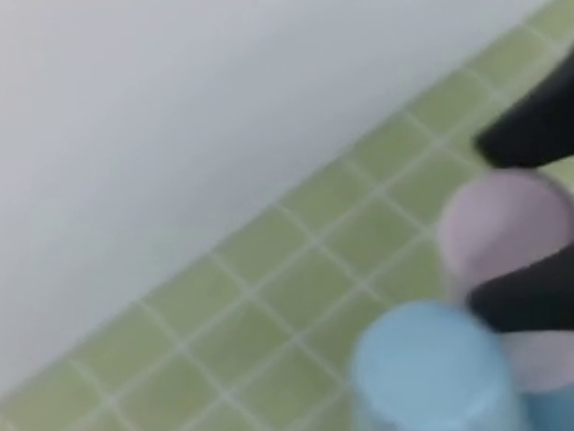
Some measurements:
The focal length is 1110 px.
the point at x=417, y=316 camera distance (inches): 18
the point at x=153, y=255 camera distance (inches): 26
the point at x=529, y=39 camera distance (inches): 31
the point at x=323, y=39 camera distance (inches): 26
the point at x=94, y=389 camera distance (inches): 26
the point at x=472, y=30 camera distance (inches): 29
